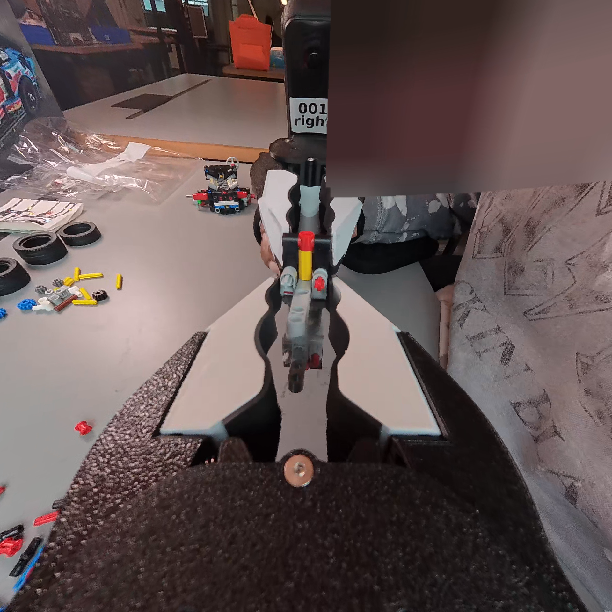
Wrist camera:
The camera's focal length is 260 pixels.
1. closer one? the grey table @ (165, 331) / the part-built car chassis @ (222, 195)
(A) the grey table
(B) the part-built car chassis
(A)
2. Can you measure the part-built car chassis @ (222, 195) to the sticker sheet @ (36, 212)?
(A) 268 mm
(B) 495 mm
(A)
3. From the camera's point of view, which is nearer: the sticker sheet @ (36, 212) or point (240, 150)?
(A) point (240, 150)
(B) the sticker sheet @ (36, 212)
(B)
